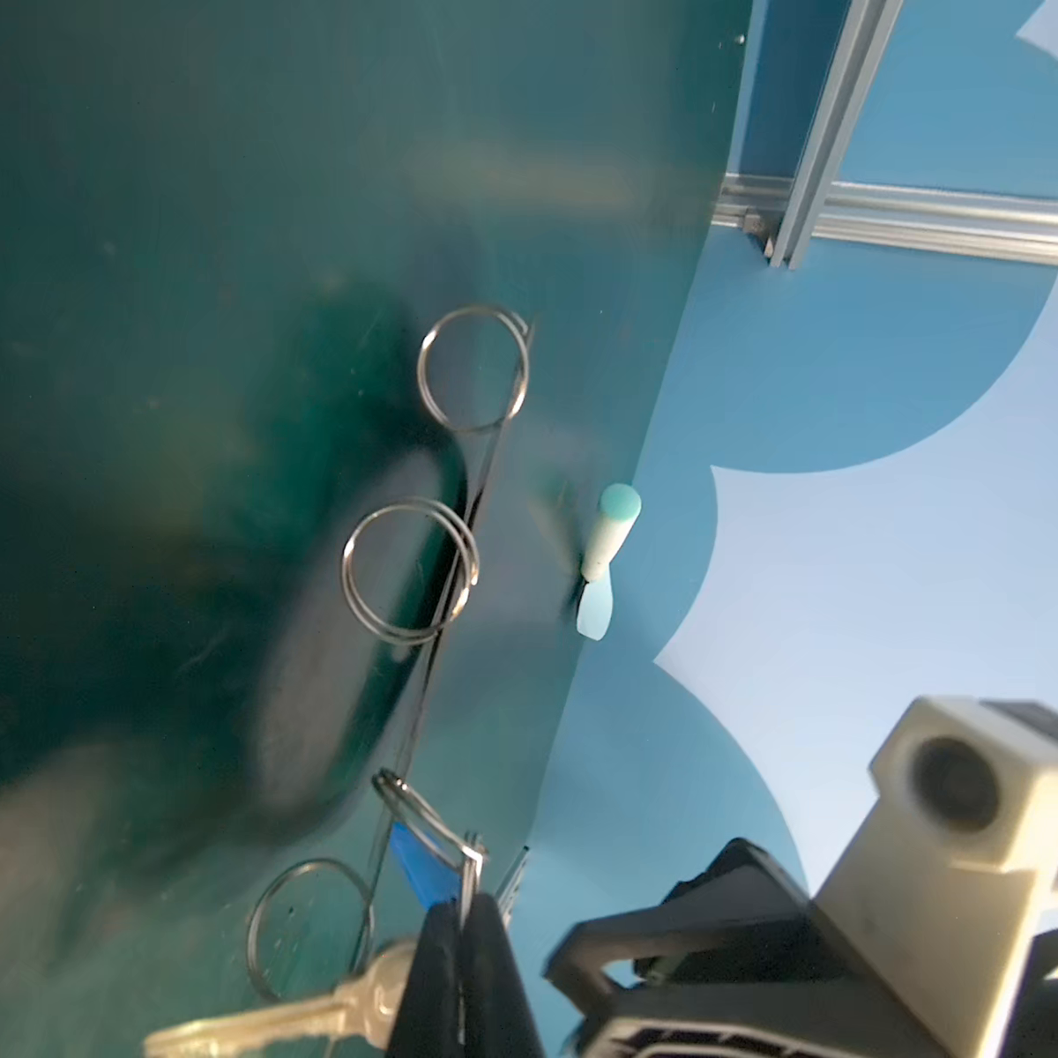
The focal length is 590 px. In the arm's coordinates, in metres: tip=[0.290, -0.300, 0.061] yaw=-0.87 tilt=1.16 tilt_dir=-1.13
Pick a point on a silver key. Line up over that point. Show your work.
Silver key: at (303, 1023)
Where the gripper would land: (214, 808)
Gap right in the picture ≈ -0.014 m (measured in the arm's xy plane; from this camera angle, the point appears right of the landing spot)
Gap up in the picture ≈ -0.039 m
Picture right, in the arm's axes = (cos(yaw), sin(yaw)) = (cos(-0.87), sin(-0.87)) = (0.645, -0.764)
Picture up, in the arm's axes = (-sin(yaw), cos(yaw)) = (0.764, 0.645)
Move = gap right · picture right + gap up · picture up = -0.014 · (0.645, -0.764) + (-0.039) · (0.764, 0.645) = (-0.039, -0.014) m
New position = tip + move = (0.290, -0.300) + (-0.039, -0.014) = (0.251, -0.314) m
Distance to move = √((-0.039)² + (-0.014)²) = 0.041 m
Lined up before the move (within 0.02 m)? 0.041 ≥ 0.02, so no
